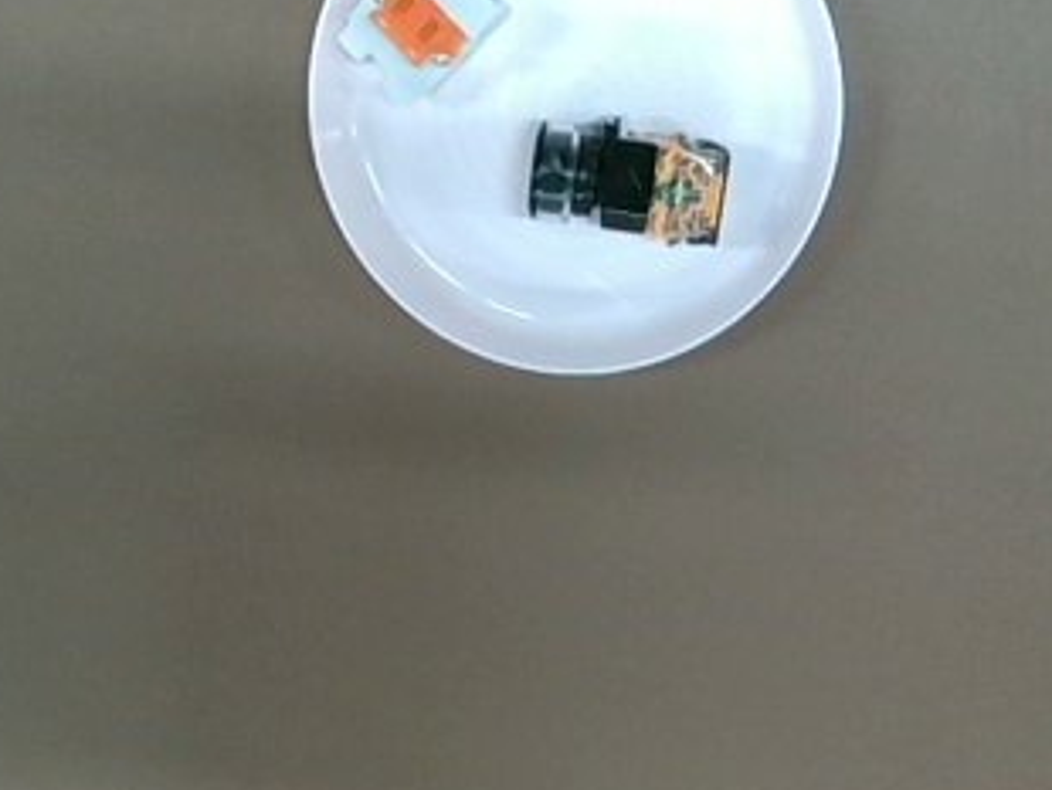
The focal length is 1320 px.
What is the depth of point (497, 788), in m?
0.551
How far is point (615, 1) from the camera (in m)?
0.450
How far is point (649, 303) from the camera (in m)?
0.477
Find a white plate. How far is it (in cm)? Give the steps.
Pixel: (534, 283)
Edge pixels: (307, 100), (843, 100)
Span in pixels = 843 - 307 = 536 px
Actual span ~ 18.5 cm
Depth = focal length * actual span / span in pixels = 1320 * 18.5 / 536 = 45.6 cm
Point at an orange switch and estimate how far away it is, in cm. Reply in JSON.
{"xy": [636, 174], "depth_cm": 44.6}
